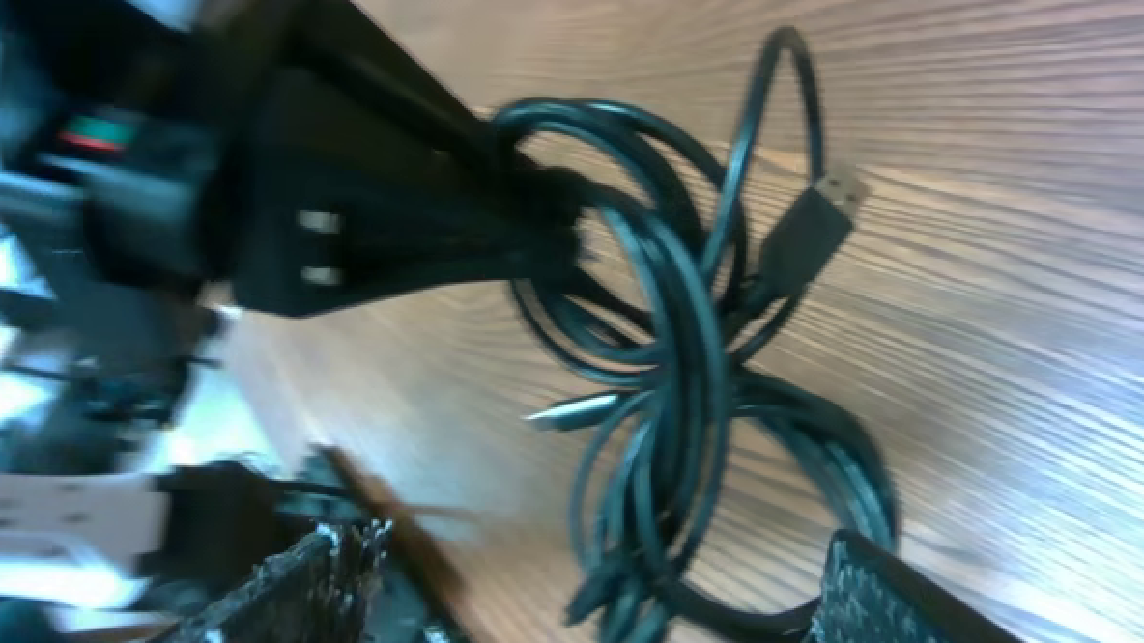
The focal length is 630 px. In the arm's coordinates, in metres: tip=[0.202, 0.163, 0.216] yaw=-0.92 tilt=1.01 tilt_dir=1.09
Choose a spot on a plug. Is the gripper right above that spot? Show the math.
Plug: pixel (812, 228)
Going straight down, the gripper lands at: (905, 600)
Error right in the image ≈ 0.027 m (as if seen from straight overhead; perspective puts the point's pixel left of the landing spot)
Error up in the image ≈ 0.080 m
Image right, in the arm's axes = (cos(yaw), sin(yaw)) = (cos(-0.92), sin(-0.92)) = (0.606, -0.796)
Image up, in the arm's axes = (-sin(yaw), cos(yaw)) = (0.796, 0.606)
Move = error right * image right + error up * image up = 0.027 * (0.606, -0.796) + 0.080 * (0.796, 0.606) = (0.080, 0.027) m
New position = tip + move = (0.202, 0.163) + (0.080, 0.027) = (0.282, 0.190) m
Length of the move = sqrt(0.080^2 + 0.027^2) = 0.084 m
Lined up (within 0.02 m)? 0.084 >= 0.02, so no
